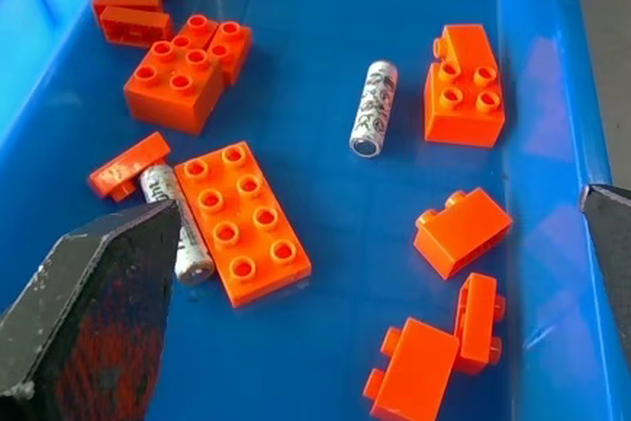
**Question:** What's the distance to the big orange brick at x=241, y=219 from the camera position in meters?
**Answer:** 0.206m

**Question:** Find the true width of the big orange brick at x=241, y=219. (Unit: meters)
**Answer:** 0.029m

